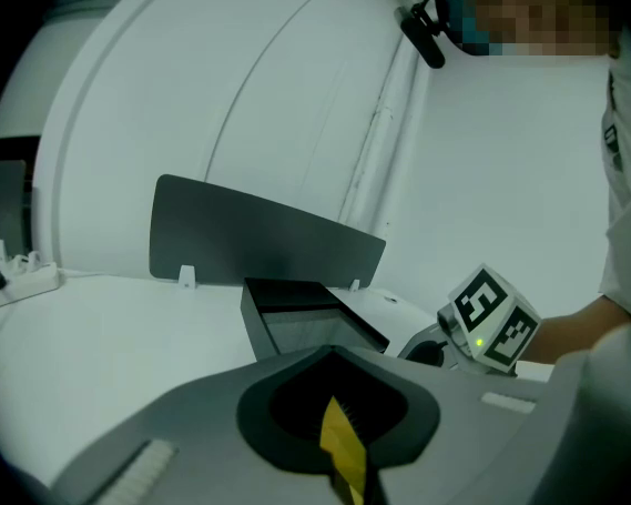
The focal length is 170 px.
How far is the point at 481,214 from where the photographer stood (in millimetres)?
546

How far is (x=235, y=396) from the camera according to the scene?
40 mm

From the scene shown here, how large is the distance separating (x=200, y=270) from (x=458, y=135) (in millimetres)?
1269

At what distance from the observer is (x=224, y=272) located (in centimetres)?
41.0

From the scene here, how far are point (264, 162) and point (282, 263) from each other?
0.32 meters

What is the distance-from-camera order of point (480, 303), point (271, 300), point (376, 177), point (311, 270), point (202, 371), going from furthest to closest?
point (376, 177)
point (311, 270)
point (271, 300)
point (202, 371)
point (480, 303)

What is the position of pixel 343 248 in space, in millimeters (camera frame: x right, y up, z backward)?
(99, 16, -593)

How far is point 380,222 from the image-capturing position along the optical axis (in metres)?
0.75

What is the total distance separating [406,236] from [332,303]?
67.2cm

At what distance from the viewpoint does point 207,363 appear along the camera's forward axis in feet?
0.65

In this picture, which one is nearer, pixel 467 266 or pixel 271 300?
pixel 271 300

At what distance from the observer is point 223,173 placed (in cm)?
44.0

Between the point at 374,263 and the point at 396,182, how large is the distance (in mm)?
410

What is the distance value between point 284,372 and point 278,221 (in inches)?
16.19

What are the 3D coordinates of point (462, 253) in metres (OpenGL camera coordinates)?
(0.670, 0.004, -0.601)

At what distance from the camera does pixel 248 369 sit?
6.2 cm

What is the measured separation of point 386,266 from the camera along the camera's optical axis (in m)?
0.89

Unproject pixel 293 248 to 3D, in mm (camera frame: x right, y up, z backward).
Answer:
(-65, 13, -489)

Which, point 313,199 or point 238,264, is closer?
point 238,264

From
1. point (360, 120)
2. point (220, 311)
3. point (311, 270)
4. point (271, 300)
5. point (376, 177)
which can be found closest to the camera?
point (271, 300)

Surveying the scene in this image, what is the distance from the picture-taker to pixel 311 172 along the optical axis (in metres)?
0.58

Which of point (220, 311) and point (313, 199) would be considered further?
point (313, 199)

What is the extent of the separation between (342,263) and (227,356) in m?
0.48
